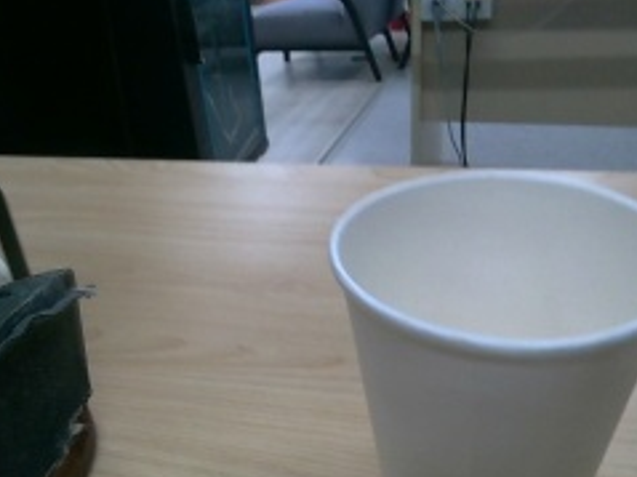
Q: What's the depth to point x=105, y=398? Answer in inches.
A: Roughly 10.5 in.
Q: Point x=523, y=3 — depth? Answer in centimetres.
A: 142.3 cm.
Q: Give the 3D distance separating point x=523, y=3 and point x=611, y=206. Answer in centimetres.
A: Best guess: 143.9 cm.
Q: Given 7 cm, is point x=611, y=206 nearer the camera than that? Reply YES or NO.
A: NO
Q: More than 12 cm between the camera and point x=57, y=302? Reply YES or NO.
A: NO
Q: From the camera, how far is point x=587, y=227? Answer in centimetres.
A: The depth is 17.1 cm.
